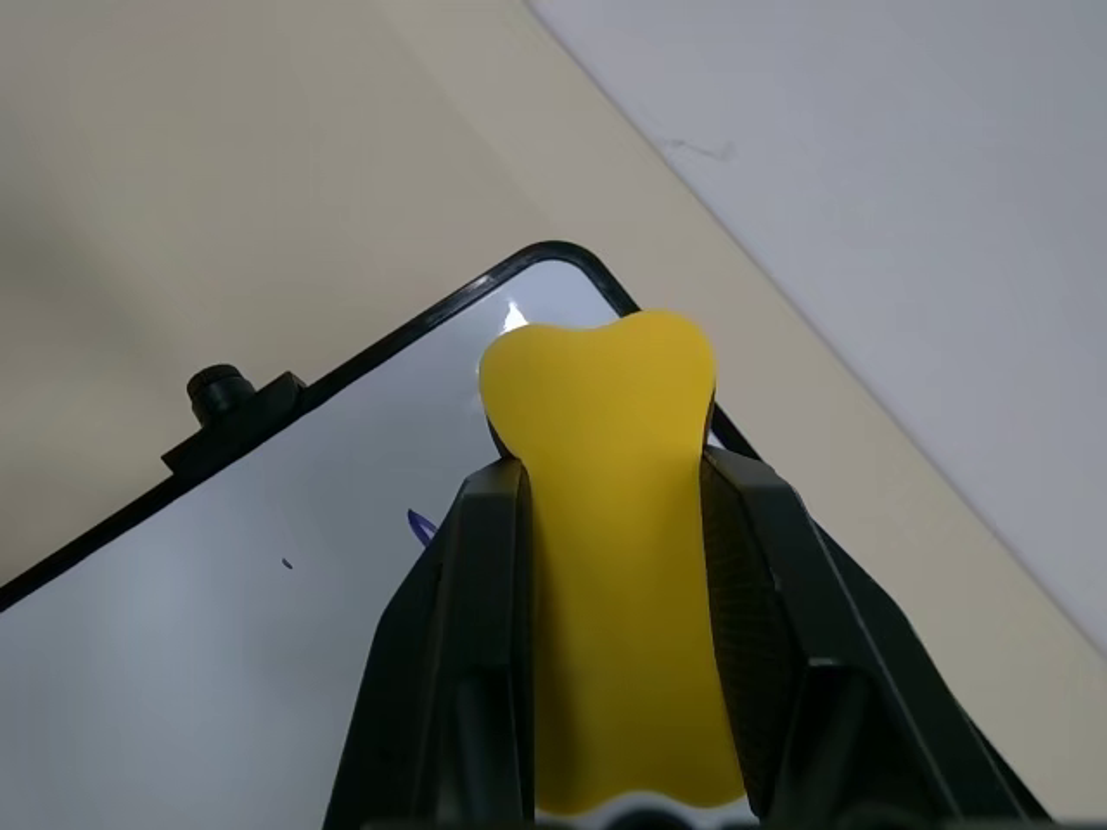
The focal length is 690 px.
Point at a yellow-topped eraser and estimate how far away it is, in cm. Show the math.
Location: (601, 410)
Edges: (594, 329), (626, 791)
Size in pixels = √((626 − 594)² + (791 − 329)²) = 463 px
Real size ≈ 6.2 cm
Depth = focal length × real size / size in pixels = 690 × 6.2 / 463 = 9.2 cm
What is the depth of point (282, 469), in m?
0.146
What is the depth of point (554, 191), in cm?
19.9
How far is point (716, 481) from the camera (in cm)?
8.6
